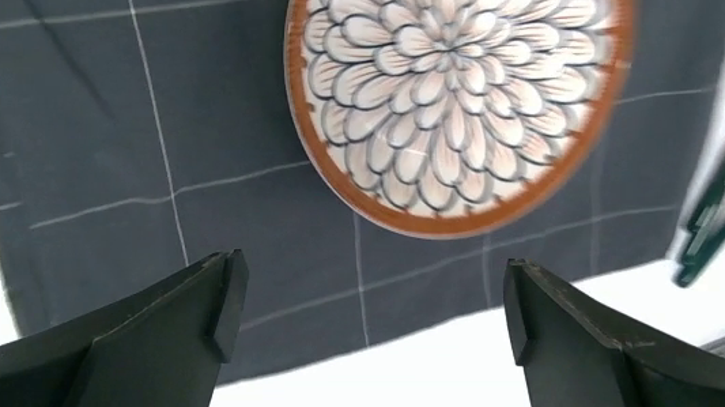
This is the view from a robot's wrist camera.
How far is it, along the gripper's heading, from the fingertips to the flowered plate at (461, 12)? Roughly is fine. Answer: approx. 19 cm
If the jaws kept going straight ahead, would they pass within 3.9 cm of the flowered plate at (461, 12)? (Y/N) Answer: N
